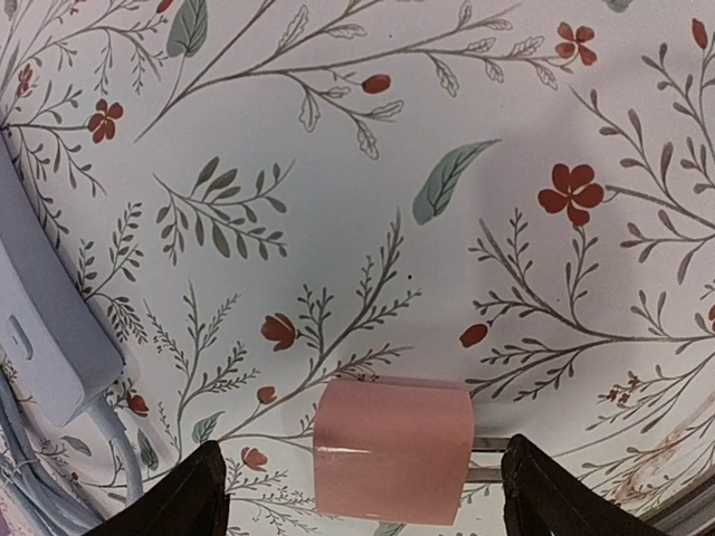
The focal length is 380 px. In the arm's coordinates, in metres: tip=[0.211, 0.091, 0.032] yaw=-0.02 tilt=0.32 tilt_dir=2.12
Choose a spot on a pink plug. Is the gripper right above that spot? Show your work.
Pink plug: at (390, 463)
Spot straight below the gripper: (363, 462)
Gap right in the image ≈ 0.007 m
Gap up in the image ≈ 0.000 m
Image right, in the arm's axes = (cos(yaw), sin(yaw)) = (cos(-0.02), sin(-0.02)) = (1.000, -0.020)
Image up, in the arm's axes = (-sin(yaw), cos(yaw)) = (0.020, 1.000)
Move = gap right × image right + gap up × image up = 0.007 × (1.000, -0.020) + 0.000 × (0.020, 1.000) = (0.007, 0.000) m
New position = tip + move = (0.211, 0.091) + (0.007, 0.000) = (0.218, 0.091) m
Distance to move = √(0.007² + 0.000²) = 0.007 m
Lined up (within 0.02 m)? 0.007 < 0.02, so yes
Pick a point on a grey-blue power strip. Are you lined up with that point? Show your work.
Grey-blue power strip: at (45, 324)
Spot straight below the gripper: (363, 462)
Gap right in the image ≈ -0.117 m
Gap up in the image ≈ 0.031 m
Image right, in the arm's axes = (cos(yaw), sin(yaw)) = (cos(-0.02), sin(-0.02)) = (1.000, -0.020)
Image up, in the arm's axes = (-sin(yaw), cos(yaw)) = (0.020, 1.000)
Move = gap right × image right + gap up × image up = -0.117 × (1.000, -0.020) + 0.031 × (0.020, 1.000) = (-0.116, 0.033) m
New position = tip + move = (0.211, 0.091) + (-0.116, 0.033) = (0.095, 0.124) m
Distance to move = √((-0.116)² + 0.033²) = 0.121 m
Lined up (within 0.02 m)? 0.121 ≥ 0.02, so no
